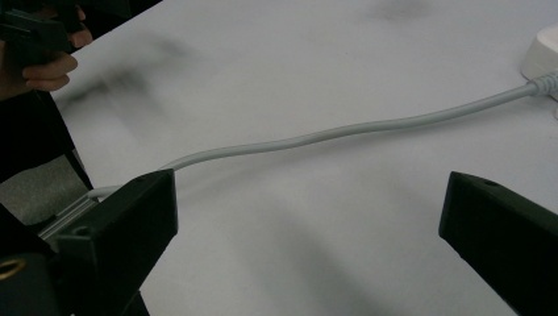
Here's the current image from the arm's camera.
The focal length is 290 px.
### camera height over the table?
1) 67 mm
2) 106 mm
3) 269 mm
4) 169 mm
4) 169 mm

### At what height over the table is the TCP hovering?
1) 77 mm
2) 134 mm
1) 77 mm

